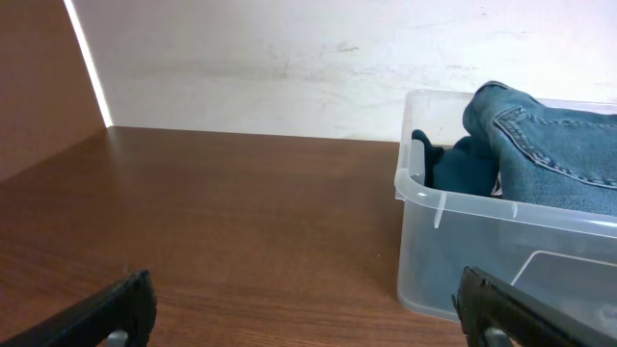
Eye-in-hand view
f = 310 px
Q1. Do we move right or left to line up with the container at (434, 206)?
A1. Should be right.

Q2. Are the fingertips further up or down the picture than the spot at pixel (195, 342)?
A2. In the picture, the fingertips appear further up.

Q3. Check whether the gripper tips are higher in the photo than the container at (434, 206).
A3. No.

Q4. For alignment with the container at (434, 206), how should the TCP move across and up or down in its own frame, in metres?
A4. You'd move 0.082 metres right and 0.037 metres down.

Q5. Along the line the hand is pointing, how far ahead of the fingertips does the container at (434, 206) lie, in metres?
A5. 0.104 metres.

